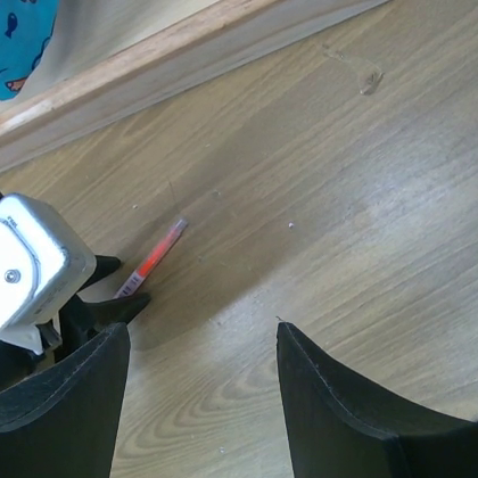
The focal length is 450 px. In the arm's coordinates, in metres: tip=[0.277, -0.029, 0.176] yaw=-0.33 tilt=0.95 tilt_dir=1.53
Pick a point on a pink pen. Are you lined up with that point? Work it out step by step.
Pink pen: at (137, 279)
Spot straight below the gripper: (303, 308)
Error right in the image ≈ -0.126 m
Error up in the image ≈ 0.022 m
Image right, in the arm's axes = (cos(yaw), sin(yaw)) = (cos(-0.33), sin(-0.33)) = (0.946, -0.324)
Image up, in the arm's axes = (-sin(yaw), cos(yaw)) = (0.324, 0.946)
Move = error right · image right + error up · image up = -0.126 · (0.946, -0.324) + 0.022 · (0.324, 0.946) = (-0.112, 0.062) m
Goal = tip + move = (0.277, -0.029) + (-0.112, 0.062) = (0.165, 0.033) m
Length of the move = √((-0.112)² + 0.062²) = 0.128 m
Lined up (within 0.02 m)? 0.128 ≥ 0.02, so no
